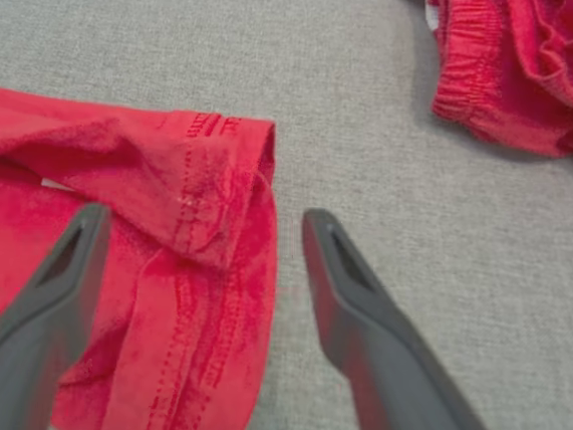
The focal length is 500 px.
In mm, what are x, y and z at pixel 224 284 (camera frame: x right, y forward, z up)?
(-19, 151, -21)

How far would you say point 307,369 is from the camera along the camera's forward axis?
15.8 centimetres

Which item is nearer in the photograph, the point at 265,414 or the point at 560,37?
the point at 265,414

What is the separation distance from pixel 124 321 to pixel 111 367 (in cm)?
1.5

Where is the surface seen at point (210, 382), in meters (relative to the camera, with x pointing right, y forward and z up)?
(-0.022, 0.139, -0.047)

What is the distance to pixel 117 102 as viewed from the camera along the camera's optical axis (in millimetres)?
202

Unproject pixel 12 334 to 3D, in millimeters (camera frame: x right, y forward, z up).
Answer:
(-41, 69, -18)

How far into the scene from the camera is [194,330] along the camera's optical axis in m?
0.140

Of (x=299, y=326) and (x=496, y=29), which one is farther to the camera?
(x=496, y=29)

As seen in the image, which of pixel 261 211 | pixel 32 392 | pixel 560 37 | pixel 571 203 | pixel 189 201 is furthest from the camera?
pixel 571 203

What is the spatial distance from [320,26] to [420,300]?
0.484ft

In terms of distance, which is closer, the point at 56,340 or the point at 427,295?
the point at 56,340

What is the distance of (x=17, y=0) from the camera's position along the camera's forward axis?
23.6 centimetres

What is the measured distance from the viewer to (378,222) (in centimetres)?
19.0

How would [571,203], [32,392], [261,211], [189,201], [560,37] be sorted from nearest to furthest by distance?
[32,392] < [189,201] < [261,211] < [560,37] < [571,203]

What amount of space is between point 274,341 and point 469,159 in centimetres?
11.3

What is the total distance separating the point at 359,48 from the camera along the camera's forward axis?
0.243 metres

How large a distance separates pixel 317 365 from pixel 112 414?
64mm

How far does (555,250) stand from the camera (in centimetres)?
19.5

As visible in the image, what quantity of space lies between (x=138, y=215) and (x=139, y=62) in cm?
10.3

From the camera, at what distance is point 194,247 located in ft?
0.472

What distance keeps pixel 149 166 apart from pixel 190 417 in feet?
0.239

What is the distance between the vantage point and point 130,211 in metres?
0.147
